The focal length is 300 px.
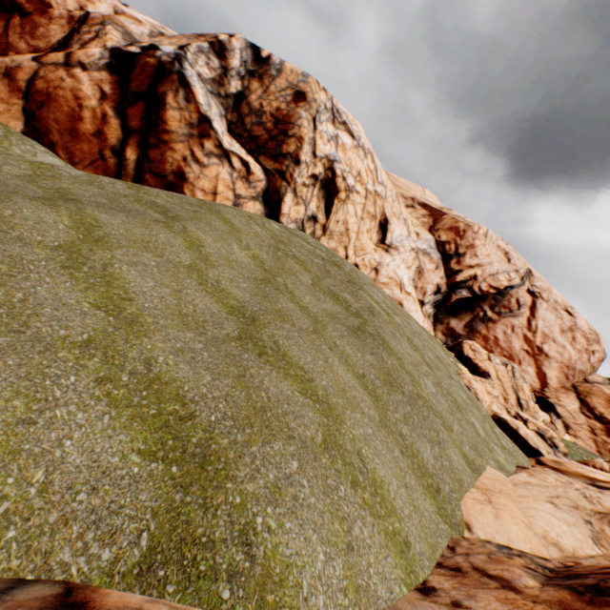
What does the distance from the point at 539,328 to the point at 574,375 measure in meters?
6.78

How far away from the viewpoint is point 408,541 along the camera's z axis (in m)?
5.26

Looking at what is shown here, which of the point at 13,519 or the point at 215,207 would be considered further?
the point at 215,207

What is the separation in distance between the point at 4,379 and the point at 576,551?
39.8 ft

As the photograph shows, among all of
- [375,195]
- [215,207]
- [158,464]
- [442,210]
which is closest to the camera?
[158,464]

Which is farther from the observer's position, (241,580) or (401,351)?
(401,351)

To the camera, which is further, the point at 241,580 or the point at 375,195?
the point at 375,195

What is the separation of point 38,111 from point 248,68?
13.4 metres

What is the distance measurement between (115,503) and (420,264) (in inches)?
1338

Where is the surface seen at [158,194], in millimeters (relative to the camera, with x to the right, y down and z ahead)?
(-6678, -5025, 13922)

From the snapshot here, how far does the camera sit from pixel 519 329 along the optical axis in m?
36.5

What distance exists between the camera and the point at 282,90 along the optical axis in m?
21.5

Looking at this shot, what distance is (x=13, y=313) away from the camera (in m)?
4.51

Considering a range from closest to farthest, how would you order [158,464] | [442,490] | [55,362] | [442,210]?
[158,464]
[55,362]
[442,490]
[442,210]

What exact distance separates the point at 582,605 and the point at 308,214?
70.4 ft

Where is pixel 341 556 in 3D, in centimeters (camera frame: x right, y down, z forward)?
(47, 324, 393)

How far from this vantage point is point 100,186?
12.1m

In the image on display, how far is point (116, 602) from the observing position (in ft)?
8.14

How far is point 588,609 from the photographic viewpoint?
3943mm

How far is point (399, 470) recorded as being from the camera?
6.78 m

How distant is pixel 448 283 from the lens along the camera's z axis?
34469mm

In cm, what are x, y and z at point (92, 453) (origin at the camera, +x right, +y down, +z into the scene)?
(-246, 172, 353)

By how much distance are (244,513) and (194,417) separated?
152 cm
